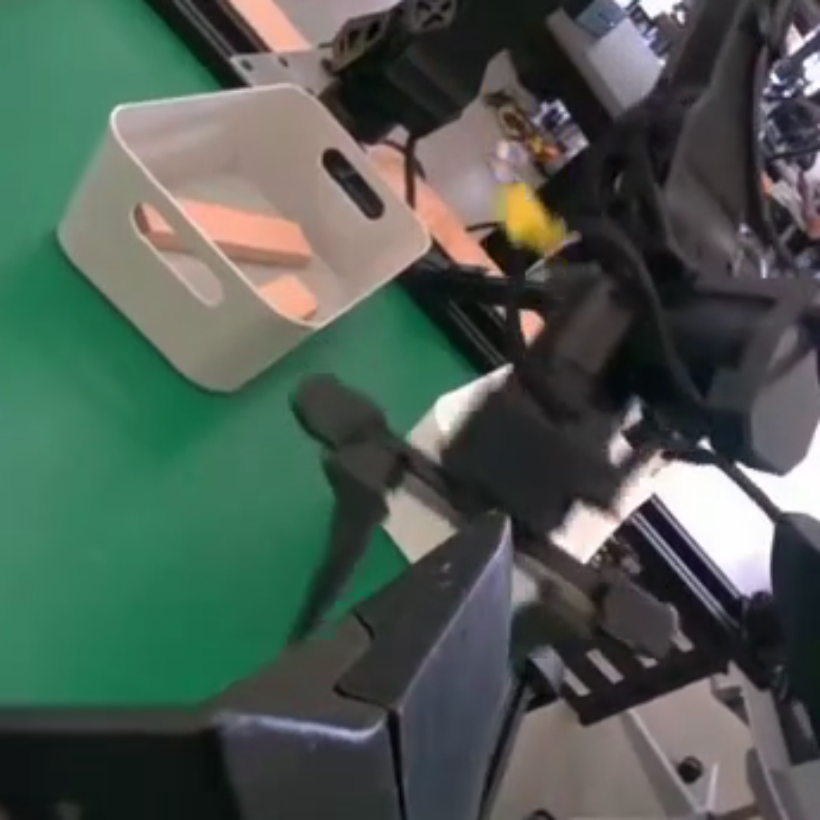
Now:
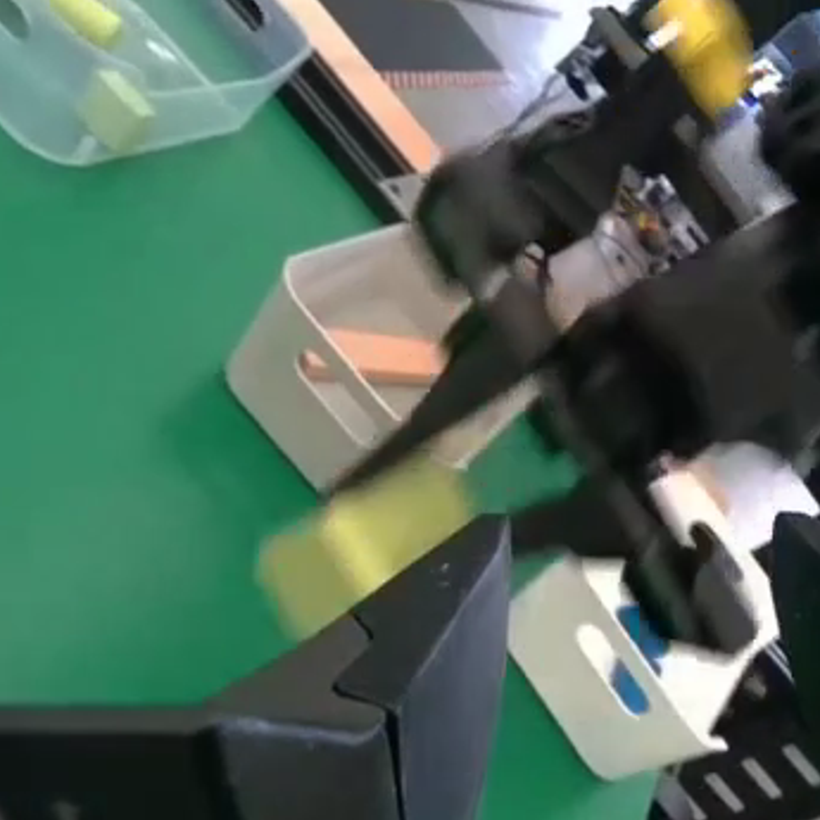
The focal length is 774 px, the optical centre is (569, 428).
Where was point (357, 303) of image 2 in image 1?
[207, 174]
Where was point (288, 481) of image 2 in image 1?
[136, 350]
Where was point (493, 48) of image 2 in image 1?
out of view
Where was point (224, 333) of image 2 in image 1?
[58, 200]
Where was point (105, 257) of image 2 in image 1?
out of view
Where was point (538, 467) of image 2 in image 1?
[410, 353]
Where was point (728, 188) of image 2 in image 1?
[608, 92]
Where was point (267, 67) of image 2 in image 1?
out of view
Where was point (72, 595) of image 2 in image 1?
out of view
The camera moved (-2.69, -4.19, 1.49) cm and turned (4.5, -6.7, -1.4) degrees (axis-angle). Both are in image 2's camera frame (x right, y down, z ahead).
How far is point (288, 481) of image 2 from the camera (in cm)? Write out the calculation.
Same point in image 1: (136, 350)
Lens distortion: small
Without the rotation = (136, 350) rotated by (-4.5, 6.7, 1.4) degrees = (251, 405)
Parallax in y = 405 - 481 = -76 px
Pixels from centre = 405 - 428 = -23 px
Depth = (focal length * move down - pixels from centre * move ahead) / parallax = (774 * (-4.19) - (-23) * 1.49) / (-76) = (-3243.06 - (-34.27)) / (-76) = -3208.79 / (-76) = 42.2 cm
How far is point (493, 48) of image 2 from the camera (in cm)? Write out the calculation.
Same point in image 1: out of view, so can't triangulate
Estimated depth: about 354.7 cm
